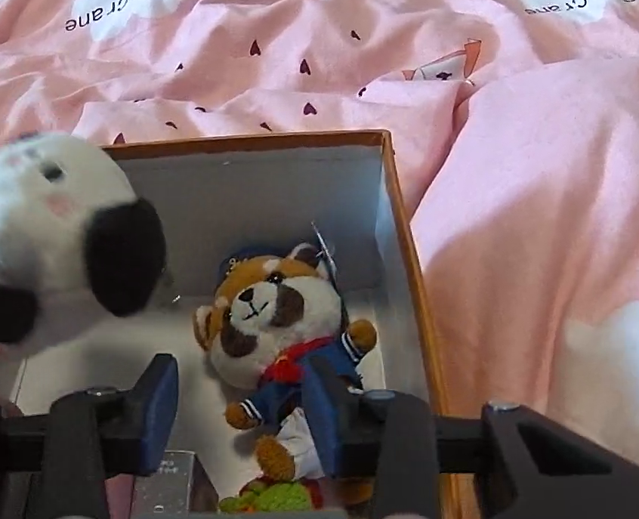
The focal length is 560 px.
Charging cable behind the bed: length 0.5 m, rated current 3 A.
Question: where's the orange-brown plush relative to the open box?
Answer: The orange-brown plush is lying in the open box.

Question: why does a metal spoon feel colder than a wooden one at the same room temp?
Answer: Metal conducts heat away from your hand faster than wood does.

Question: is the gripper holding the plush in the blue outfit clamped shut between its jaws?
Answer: No, jaws are open

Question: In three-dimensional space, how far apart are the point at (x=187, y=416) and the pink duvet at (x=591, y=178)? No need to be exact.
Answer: I'd say 0.24 m.

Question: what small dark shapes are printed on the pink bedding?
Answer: Little hearts

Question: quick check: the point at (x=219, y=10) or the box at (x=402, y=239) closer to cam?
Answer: The box at (x=402, y=239), it seems.

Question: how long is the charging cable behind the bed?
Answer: 0.5 m

